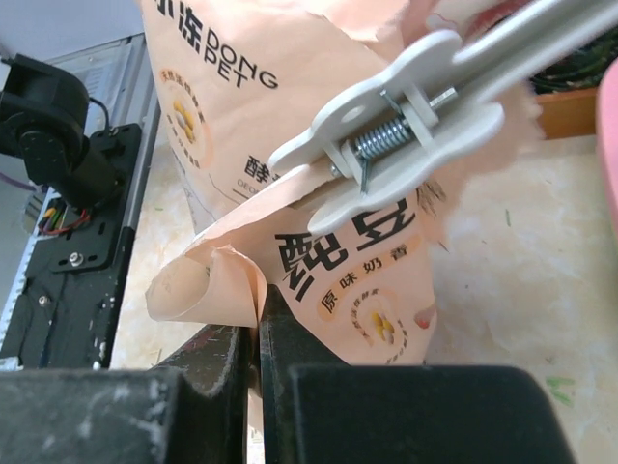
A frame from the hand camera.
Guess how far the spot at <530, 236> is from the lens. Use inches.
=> ~13.1 in
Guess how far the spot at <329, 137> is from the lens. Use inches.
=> ~4.1 in
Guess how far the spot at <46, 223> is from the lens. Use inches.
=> ~17.4 in
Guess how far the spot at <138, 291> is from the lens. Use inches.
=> ~15.0 in
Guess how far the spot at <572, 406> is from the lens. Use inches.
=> ~10.7 in
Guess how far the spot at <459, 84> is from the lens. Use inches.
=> ~3.8 in
